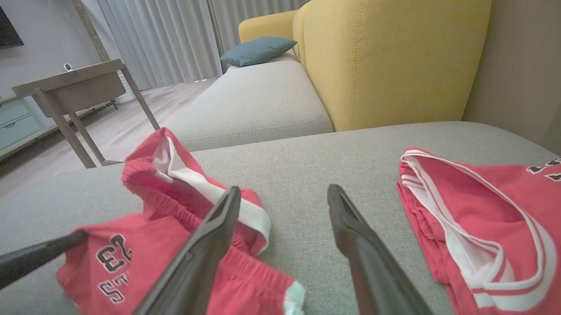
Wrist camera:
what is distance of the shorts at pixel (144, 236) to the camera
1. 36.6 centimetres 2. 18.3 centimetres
2
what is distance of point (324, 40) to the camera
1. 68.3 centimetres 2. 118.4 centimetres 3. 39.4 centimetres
1
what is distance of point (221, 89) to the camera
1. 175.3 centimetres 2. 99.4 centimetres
2
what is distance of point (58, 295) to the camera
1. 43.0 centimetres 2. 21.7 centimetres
2
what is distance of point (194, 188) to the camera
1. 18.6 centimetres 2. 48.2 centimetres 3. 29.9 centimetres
1
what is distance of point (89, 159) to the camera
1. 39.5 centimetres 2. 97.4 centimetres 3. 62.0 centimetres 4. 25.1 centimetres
2
